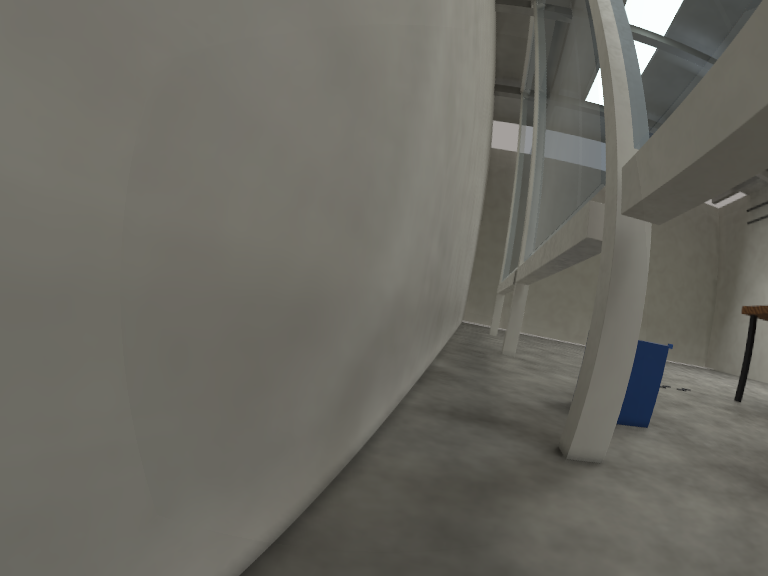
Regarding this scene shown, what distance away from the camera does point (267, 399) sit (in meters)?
0.29

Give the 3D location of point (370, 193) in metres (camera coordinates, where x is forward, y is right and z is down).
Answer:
(0.450, -0.019, -0.130)

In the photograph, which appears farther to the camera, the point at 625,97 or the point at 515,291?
the point at 515,291

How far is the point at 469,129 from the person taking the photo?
5.434 feet

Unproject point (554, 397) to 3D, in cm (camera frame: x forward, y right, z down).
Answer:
(145.7, 84.5, 54.3)

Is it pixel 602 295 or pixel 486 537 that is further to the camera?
pixel 602 295

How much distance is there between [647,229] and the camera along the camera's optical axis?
714 mm

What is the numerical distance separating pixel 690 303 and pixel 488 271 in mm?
6193

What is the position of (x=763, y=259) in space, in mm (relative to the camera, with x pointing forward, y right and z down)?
(4339, 9257, -695)

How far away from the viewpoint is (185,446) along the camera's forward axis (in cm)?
19.0

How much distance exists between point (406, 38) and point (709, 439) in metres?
1.77

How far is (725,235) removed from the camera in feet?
19.76

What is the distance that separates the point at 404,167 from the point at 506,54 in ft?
19.38

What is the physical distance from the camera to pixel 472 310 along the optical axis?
8.30 m

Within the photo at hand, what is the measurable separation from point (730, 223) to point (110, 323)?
458.85 inches

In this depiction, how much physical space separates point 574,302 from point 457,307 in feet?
18.41

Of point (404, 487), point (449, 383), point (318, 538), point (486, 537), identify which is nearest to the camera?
point (318, 538)

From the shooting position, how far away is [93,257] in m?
0.12

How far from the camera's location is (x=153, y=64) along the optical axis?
4.50 inches

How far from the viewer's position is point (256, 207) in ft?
0.76

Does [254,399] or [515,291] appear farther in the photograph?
[515,291]

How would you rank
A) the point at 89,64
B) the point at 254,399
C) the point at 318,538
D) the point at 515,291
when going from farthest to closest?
the point at 515,291, the point at 318,538, the point at 254,399, the point at 89,64

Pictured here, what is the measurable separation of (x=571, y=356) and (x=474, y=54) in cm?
370.6
